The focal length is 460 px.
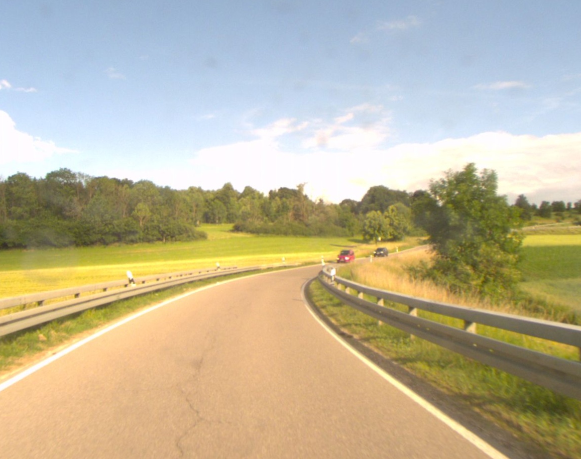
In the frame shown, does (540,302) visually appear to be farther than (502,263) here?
Yes

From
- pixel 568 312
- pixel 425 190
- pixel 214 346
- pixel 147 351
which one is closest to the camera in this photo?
pixel 147 351

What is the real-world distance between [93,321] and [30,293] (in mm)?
50298

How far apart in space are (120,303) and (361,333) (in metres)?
6.89

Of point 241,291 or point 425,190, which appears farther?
point 425,190

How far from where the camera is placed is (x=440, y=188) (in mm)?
25799

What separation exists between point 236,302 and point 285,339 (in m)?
8.05

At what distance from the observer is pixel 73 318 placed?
9.43 metres

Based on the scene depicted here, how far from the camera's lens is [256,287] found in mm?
25023

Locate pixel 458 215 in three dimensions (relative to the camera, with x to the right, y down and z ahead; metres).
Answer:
(7.92, -0.58, 24.15)

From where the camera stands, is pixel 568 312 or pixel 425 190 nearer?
pixel 425 190

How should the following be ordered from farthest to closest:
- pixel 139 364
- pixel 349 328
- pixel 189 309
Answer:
1. pixel 189 309
2. pixel 349 328
3. pixel 139 364

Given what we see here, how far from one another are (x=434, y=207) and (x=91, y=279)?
55.8 metres

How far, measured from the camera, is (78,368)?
6523 mm

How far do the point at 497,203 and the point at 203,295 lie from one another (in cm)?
1543

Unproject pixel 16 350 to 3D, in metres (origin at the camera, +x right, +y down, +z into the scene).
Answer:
(-4.82, 2.10, 7.21)

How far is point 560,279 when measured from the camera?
58.6m

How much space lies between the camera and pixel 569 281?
5197 centimetres

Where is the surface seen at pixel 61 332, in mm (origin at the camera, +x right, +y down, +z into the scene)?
(-4998, 2204, 9068)

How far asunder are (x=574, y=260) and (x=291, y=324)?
284ft

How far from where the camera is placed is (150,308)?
14627 millimetres

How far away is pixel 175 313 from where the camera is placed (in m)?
13.4

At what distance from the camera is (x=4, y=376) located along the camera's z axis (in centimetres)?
585
